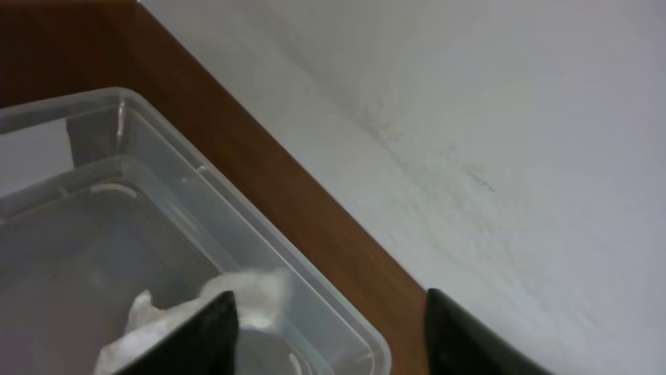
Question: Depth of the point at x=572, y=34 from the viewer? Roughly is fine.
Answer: 270 millimeters.

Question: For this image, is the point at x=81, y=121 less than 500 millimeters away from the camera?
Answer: Yes.

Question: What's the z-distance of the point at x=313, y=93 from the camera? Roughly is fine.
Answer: 430 millimeters.

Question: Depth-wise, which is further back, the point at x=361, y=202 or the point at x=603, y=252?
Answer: The point at x=361, y=202.

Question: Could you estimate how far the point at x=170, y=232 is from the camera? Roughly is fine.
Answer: 337 millimeters.

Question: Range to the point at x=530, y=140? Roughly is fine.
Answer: 320 millimeters.

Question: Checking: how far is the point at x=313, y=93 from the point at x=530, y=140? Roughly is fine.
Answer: 251 millimeters.

